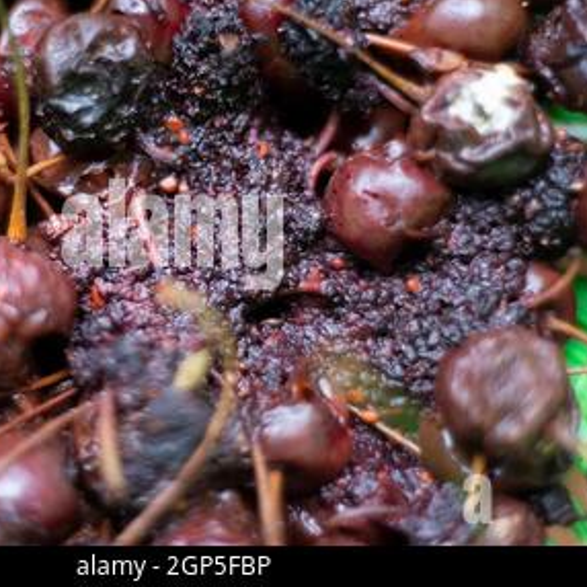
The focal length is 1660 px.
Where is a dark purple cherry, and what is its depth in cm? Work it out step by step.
Position in the image: (505, 401)
Edge pixels: (485, 333), (530, 483)
Size in the image = √((530 − 485)² + (483 − 333)²) = 157 px
Actual size ≈ 1.7 cm
Depth = focal length × actual size ÷ size in the image = 1660 × 1.7 ÷ 157 = 18.0 cm
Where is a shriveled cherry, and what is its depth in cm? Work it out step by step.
Position in the image: (483, 128)
Edge pixels: (421, 111), (551, 146)
Size in the image = √((551 − 421)² + (146 − 111)²) = 135 px
Actual size ≈ 1.6 cm
Depth = focal length × actual size ÷ size in the image = 1660 × 1.6 ÷ 135 = 19.7 cm
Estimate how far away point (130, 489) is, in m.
0.18
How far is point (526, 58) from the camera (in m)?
0.20
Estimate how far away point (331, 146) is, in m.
0.21
